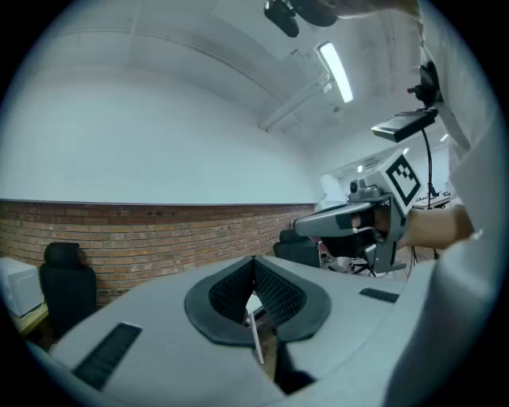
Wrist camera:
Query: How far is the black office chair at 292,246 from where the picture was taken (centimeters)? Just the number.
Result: 125
